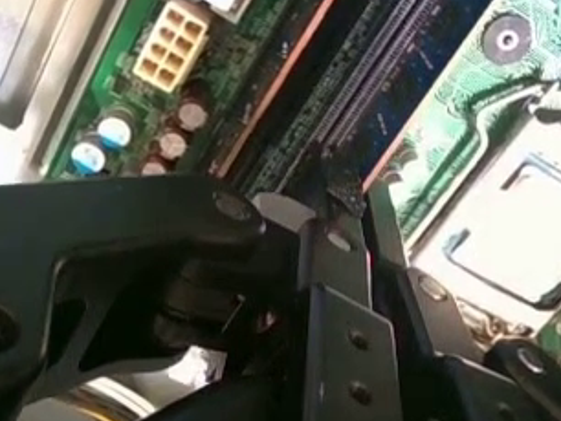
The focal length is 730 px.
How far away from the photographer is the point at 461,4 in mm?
159

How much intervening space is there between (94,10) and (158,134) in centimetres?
3.7

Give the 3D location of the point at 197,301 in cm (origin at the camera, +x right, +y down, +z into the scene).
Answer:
(-1.2, 1.3, 10.7)

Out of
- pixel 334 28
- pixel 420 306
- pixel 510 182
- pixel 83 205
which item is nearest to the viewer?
pixel 83 205

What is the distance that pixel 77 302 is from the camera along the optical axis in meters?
0.09

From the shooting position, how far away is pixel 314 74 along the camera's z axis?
0.17 meters

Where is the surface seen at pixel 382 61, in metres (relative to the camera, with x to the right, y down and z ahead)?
(0.023, -0.034, 0.166)

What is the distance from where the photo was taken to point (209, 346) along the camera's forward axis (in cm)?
11.0

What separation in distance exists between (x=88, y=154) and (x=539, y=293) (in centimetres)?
12.7

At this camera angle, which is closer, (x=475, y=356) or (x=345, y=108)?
(x=475, y=356)

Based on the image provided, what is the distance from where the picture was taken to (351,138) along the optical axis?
0.560 ft

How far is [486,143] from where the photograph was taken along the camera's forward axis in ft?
0.60

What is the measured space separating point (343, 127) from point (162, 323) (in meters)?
0.08

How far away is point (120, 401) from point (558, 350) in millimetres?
135

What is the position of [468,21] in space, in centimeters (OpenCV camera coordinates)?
(4.1, -4.1, 15.7)

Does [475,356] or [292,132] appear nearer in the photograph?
[475,356]

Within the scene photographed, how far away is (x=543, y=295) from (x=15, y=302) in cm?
16.2

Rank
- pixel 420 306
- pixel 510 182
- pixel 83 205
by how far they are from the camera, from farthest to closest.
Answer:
1. pixel 510 182
2. pixel 420 306
3. pixel 83 205

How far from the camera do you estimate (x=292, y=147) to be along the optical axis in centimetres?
17.4

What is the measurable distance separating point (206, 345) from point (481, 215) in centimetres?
10.4

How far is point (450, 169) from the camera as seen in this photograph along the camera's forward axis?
0.613 ft

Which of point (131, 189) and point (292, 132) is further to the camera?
point (292, 132)

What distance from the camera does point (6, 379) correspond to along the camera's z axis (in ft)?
0.22
